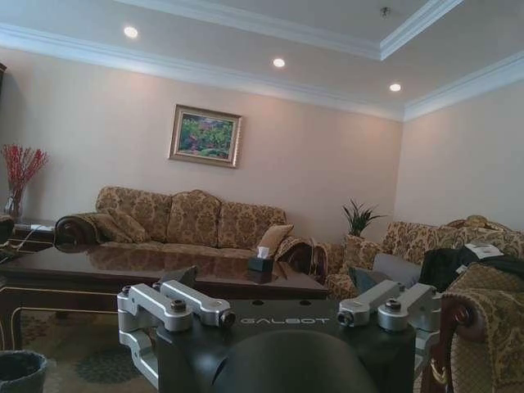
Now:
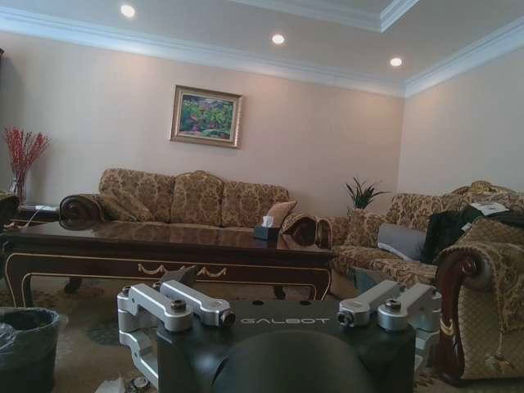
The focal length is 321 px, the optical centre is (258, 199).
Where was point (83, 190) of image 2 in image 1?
[80, 209]
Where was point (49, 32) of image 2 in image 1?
[52, 49]
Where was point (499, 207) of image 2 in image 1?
[493, 250]
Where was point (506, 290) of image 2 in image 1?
[499, 343]
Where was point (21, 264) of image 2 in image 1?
[12, 297]
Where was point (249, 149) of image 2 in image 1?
[247, 169]
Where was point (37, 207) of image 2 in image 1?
[32, 227]
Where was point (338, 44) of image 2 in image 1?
[338, 70]
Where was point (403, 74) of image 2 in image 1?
[402, 99]
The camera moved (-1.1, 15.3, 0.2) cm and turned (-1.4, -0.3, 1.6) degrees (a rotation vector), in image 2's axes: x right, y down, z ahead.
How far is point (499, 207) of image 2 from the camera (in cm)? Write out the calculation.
Match in image 1: (493, 250)
Lens distortion: small
Without the rotation = (493, 250) rotated by (1.4, 0.3, -1.6) degrees = (496, 236)
Parallax in y = 236 - 207 = 29 px
Pixels from centre = 236 - 199 = 37 px
Depth = (focal length * move down - pixels from centre * move ahead) / parallax = (321 * 15.3 - 37 * 0.2) / 29 = (4911.3 - 7.4) / 29 = 4903.9 / 29 = 169.1 cm
